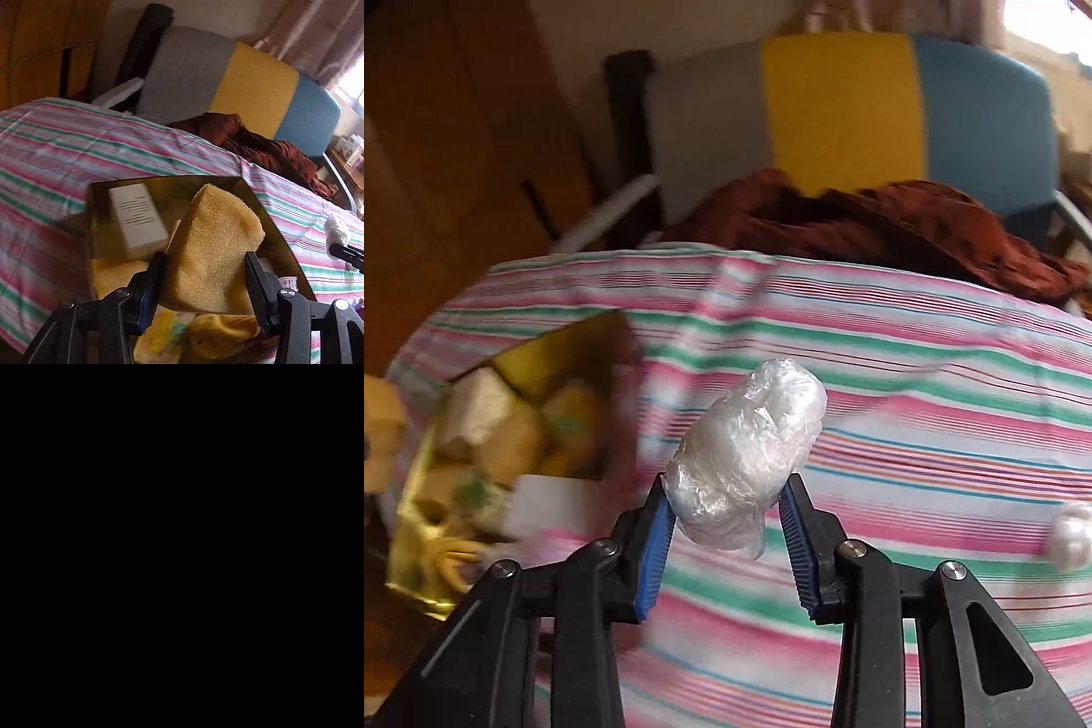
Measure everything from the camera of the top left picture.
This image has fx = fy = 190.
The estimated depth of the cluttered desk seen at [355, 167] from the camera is 1.062 m.
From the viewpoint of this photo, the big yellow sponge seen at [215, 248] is 0.098 m away.
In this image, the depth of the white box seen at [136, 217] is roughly 0.226 m.
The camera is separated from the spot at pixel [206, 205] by 0.110 m.
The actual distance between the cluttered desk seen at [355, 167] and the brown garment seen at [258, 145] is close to 1.190 m.
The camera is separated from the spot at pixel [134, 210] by 0.232 m.
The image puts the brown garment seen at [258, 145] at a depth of 0.617 m.
